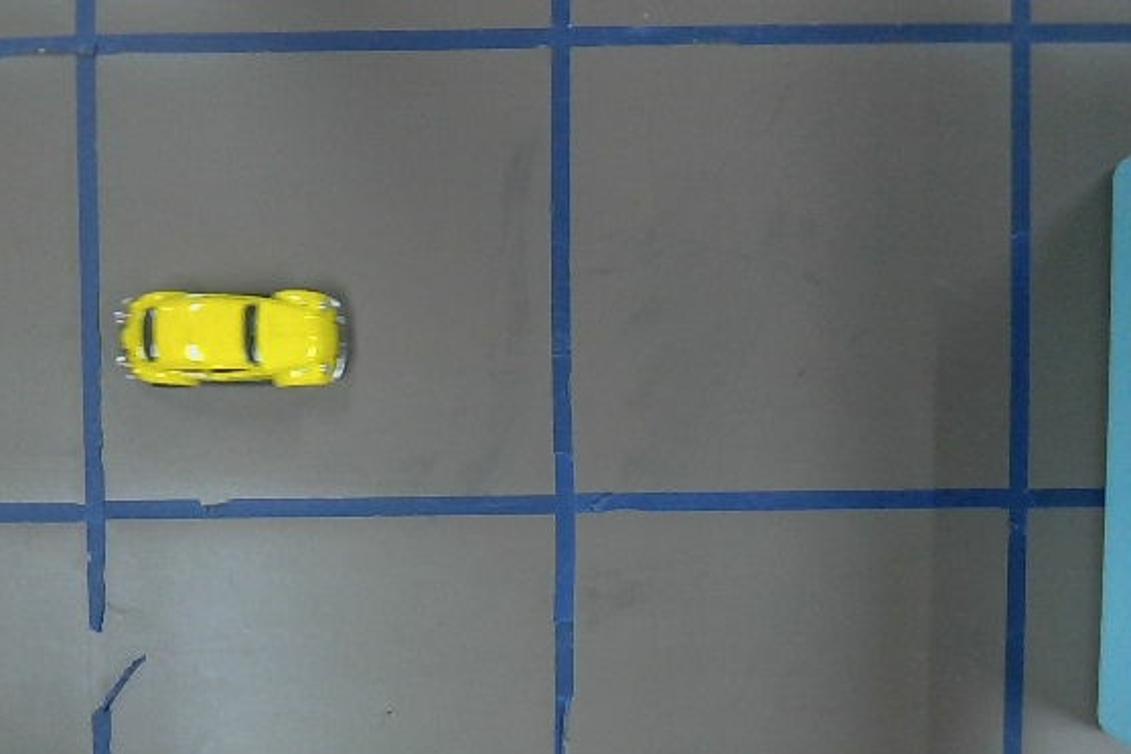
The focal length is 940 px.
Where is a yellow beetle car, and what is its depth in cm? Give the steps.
Location: (183, 339)
Endpoints: (120, 338), (345, 338)
Size in pixels = 345 - 120 = 225 px
Physical size ~ 11.2 cm
Depth = focal length * physical size / size in pixels = 940 * 11.2 / 225 = 46.8 cm
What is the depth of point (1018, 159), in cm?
48.4
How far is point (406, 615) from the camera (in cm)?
49.8
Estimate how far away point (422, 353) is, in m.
0.491
